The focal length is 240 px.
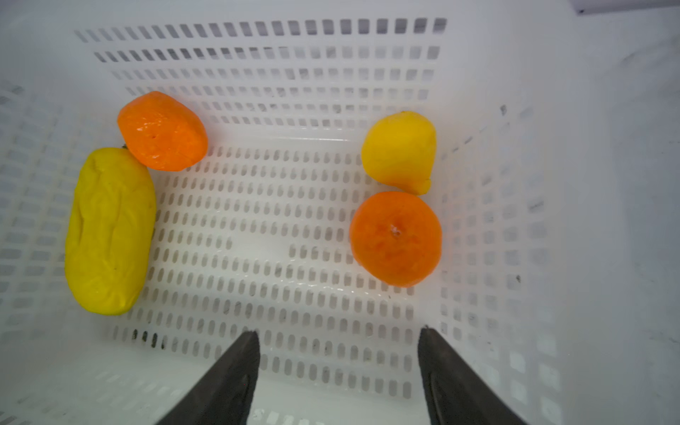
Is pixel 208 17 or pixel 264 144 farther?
pixel 264 144

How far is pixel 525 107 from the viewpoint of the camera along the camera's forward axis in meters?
0.115

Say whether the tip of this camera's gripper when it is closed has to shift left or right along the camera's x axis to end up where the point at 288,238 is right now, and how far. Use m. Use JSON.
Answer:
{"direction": "left", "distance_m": 0.039}

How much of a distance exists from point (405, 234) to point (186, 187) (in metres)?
0.201

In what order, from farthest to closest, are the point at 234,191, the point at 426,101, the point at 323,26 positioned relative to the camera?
the point at 234,191
the point at 426,101
the point at 323,26

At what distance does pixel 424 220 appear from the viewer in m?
0.146

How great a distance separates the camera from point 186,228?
21.4 centimetres

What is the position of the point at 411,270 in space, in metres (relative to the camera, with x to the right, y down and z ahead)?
(0.045, 0.037, 0.144)

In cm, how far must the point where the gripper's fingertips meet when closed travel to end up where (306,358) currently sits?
10.4

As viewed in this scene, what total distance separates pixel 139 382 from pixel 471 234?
0.275 metres

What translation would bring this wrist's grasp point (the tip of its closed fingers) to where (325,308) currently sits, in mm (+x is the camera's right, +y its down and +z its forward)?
(-7, 23, 89)

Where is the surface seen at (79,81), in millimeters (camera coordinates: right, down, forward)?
(-203, -92, 189)

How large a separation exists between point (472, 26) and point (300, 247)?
0.173 m

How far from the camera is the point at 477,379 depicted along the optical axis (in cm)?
6.7

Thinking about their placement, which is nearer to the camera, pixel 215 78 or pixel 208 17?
pixel 208 17

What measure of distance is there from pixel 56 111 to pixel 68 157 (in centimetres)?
3.3

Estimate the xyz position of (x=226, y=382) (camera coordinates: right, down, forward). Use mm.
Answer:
(-32, 48, 69)

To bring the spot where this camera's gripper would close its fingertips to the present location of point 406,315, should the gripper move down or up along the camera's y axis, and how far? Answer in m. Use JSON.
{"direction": "down", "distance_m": 0.025}

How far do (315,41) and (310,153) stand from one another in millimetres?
87

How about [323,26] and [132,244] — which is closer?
[323,26]

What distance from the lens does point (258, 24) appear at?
0.466ft

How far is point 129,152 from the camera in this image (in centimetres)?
19.5

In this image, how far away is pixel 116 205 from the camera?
0.180 metres

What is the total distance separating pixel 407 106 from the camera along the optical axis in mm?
176

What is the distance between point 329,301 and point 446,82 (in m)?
0.166

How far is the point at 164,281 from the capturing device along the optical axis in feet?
0.680

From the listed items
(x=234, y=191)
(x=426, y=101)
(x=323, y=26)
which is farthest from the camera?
(x=234, y=191)
